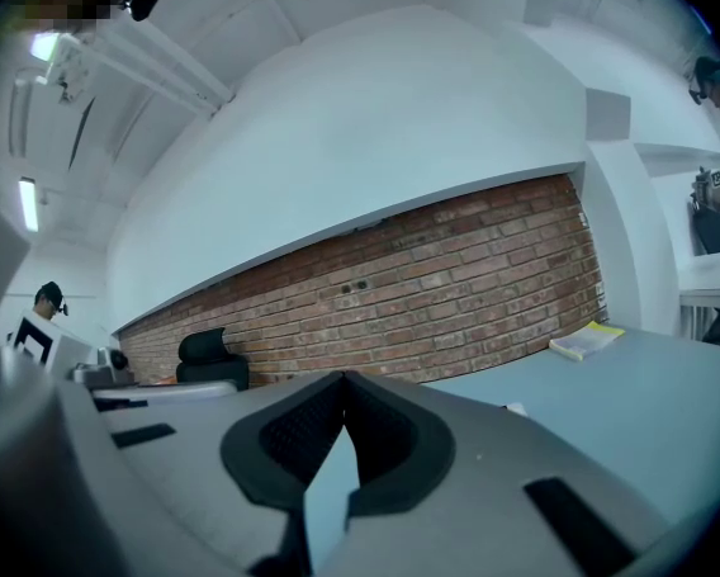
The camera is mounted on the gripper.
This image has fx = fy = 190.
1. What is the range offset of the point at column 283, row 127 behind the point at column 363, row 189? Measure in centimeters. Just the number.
10
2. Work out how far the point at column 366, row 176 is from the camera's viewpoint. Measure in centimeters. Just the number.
62
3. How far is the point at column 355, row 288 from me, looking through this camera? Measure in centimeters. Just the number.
78
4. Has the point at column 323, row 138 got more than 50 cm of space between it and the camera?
Yes
